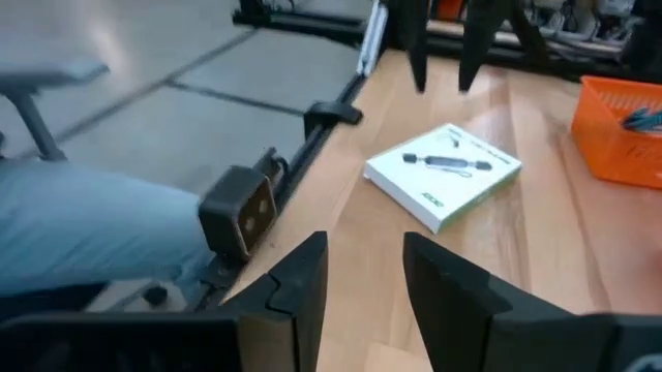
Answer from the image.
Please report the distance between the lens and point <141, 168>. roughly 1540 mm
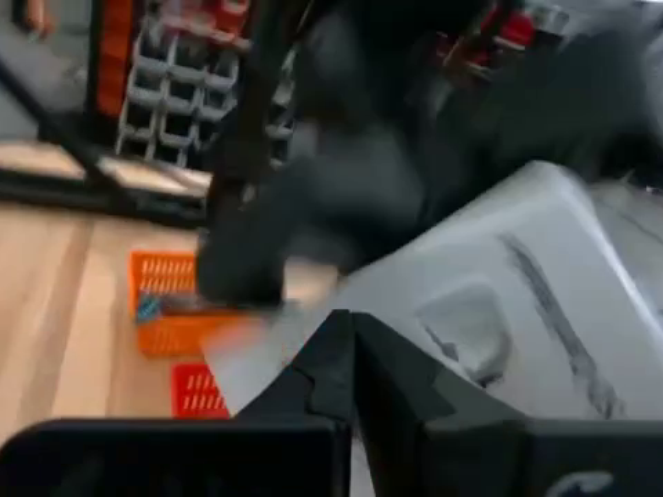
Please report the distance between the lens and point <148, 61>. roughly 1885 mm
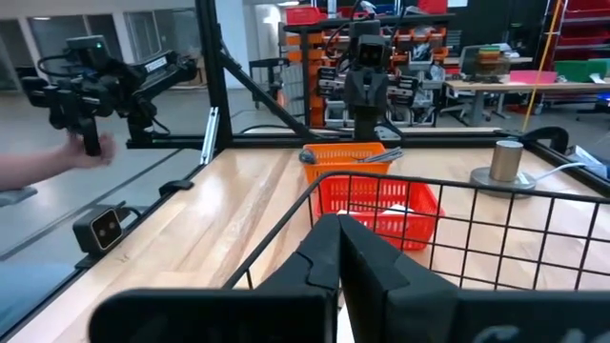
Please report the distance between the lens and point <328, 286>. roughly 58 mm
